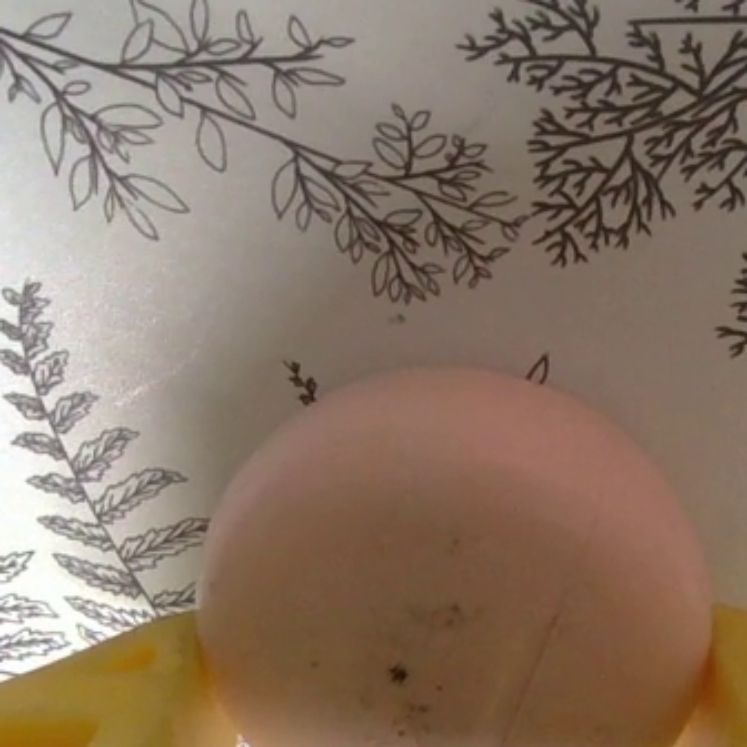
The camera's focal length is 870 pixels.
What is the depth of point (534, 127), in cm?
8.0
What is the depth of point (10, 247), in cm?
8.7
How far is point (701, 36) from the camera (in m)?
0.076
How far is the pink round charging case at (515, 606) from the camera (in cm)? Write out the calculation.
True size ≈ 4.9 cm
Edges: (198, 606), (710, 606)
Size in pixels = 710 - 198 = 512 px
Depth = focal length · true size / size in pixels = 870 · 4.9 / 512 = 8.3 cm
